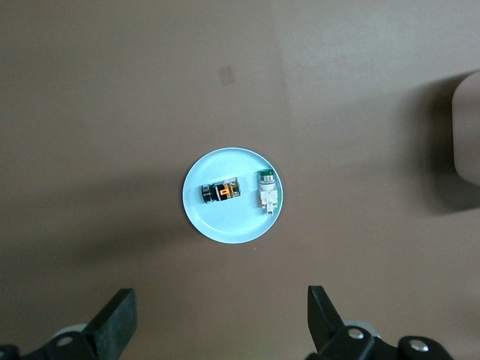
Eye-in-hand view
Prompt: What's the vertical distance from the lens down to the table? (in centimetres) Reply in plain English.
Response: The camera is at 53.3 centimetres.

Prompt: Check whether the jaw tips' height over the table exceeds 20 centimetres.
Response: yep

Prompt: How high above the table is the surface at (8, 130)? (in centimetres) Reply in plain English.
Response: Its height is 0.0 centimetres.

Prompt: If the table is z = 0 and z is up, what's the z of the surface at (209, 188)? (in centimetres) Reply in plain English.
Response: Its height is 2.3 centimetres.

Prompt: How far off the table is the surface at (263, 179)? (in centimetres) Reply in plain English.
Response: Its height is 2.4 centimetres.

